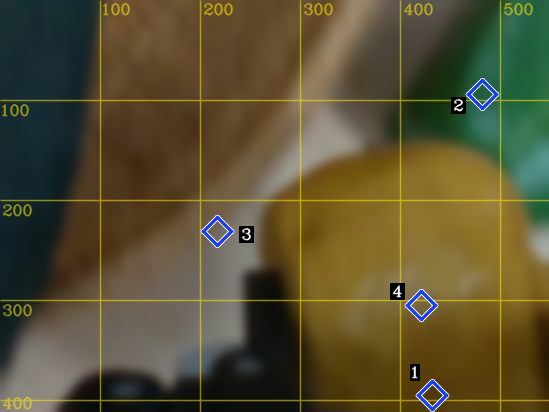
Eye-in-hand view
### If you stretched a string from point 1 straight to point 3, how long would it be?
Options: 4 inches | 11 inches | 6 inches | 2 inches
6 inches

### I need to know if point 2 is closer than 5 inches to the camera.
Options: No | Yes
No

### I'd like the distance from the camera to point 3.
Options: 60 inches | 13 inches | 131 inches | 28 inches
13 inches

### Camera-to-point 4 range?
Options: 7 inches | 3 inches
7 inches

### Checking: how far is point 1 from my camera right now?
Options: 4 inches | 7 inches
7 inches

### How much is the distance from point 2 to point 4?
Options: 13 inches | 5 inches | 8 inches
5 inches

